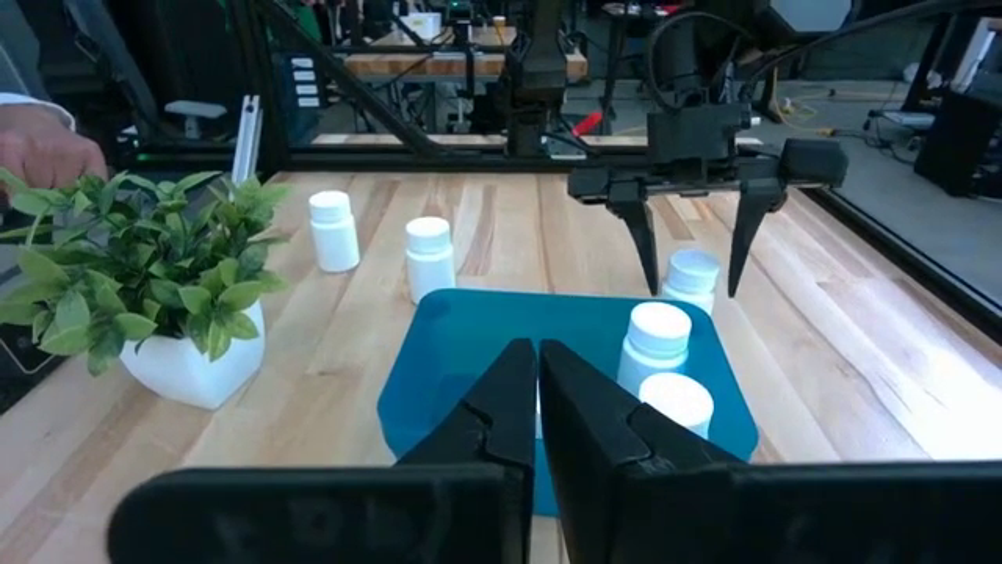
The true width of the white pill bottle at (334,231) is 40 mm.
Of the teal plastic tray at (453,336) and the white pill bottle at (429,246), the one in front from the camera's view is the teal plastic tray.
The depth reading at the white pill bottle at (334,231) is 473 mm.
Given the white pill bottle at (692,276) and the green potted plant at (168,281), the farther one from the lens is the white pill bottle.
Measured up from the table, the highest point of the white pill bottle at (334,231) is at 69 mm.
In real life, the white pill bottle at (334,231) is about 76 mm long.
